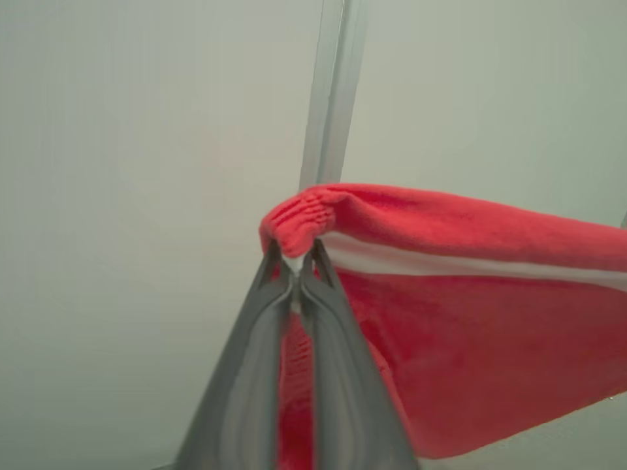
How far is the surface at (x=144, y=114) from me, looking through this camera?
0.370 meters
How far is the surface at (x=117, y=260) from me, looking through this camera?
0.420 meters
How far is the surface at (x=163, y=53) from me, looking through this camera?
0.356 meters
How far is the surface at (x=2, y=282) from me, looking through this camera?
0.367 meters
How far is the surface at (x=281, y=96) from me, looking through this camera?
0.437 meters
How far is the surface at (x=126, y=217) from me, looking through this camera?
0.405 meters
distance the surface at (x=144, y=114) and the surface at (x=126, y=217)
0.137 meters
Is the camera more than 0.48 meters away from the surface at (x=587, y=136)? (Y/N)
Y
